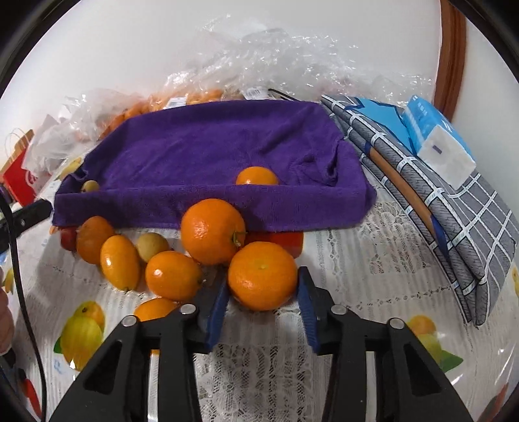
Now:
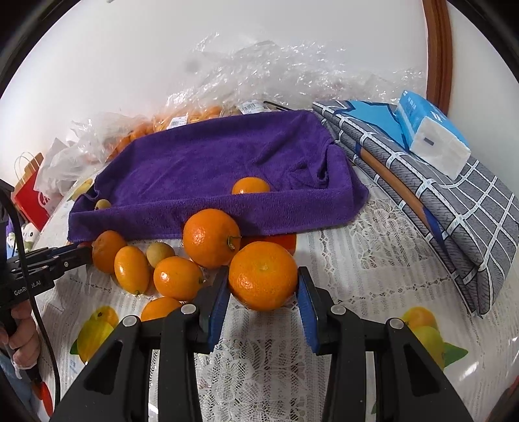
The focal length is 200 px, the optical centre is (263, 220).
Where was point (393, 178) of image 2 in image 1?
[402, 183]
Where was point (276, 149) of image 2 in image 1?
[281, 139]
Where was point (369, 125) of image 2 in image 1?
[379, 125]
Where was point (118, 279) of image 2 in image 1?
[105, 271]
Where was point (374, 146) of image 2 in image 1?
[386, 148]
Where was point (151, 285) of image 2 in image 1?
[142, 281]
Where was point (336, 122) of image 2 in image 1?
[346, 118]
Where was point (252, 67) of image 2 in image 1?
[259, 53]
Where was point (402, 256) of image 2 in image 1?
[407, 263]
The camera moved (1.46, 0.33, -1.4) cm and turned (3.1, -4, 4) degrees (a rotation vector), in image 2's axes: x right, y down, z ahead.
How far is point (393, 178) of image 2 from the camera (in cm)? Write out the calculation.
In image 1: (402, 183)
Lens distortion: too large to triangulate
Estimated depth: about 15.9 cm
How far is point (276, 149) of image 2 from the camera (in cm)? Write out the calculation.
In image 1: (281, 139)
Lens distortion: too large to triangulate
Estimated depth: about 24.3 cm
